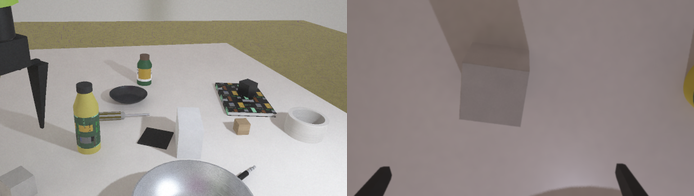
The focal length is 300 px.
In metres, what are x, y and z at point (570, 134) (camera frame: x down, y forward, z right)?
(0.030, 0.243, 0.040)

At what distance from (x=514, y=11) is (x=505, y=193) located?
0.17 metres

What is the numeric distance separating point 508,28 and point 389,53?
87 millimetres

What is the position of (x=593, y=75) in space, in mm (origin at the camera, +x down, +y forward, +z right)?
(-17, 219, 53)

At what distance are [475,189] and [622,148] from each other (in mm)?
135

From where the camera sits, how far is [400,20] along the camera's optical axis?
203mm

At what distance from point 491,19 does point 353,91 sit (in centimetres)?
12.1

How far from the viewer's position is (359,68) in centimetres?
21.9

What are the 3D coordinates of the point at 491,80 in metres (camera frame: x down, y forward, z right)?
(-0.010, 0.179, -0.018)

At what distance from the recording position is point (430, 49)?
0.21m

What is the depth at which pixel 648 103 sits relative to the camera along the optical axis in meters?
0.23

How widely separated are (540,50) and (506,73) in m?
0.05

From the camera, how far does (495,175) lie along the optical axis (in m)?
0.27

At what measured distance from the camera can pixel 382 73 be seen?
22.1 cm

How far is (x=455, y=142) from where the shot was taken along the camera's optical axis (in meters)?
0.25

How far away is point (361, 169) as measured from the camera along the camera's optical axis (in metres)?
0.27

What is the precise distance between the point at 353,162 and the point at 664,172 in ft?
0.89

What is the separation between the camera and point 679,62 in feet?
0.70
